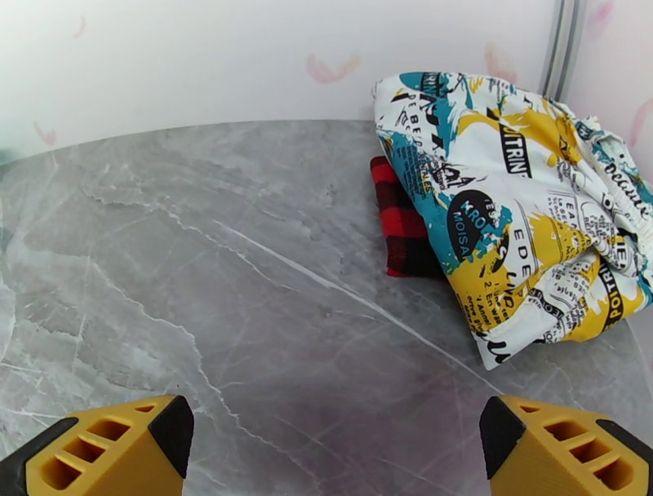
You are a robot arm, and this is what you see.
> How far away from the viewer does point (74, 411) sit in centimetres? No need to be exact.
The depth is 15 centimeters.
> What is the distance between the camera and point (208, 251) in centimetres? No need to be exact.
The camera is 25 centimeters from point (208, 251).
> Guess how far point (540, 56) is from the lens. Use centimetres. No need to be exact.
35 centimeters, roughly.
> What is the Euclidean distance between point (307, 450) and the plaid garment at pixel (400, 221) in centimetres? No need to be exact.
It's about 16 centimeters.
> how far between point (366, 130) and point (74, 411)
Use centimetres. No need to be exact.
Close to 41 centimeters.
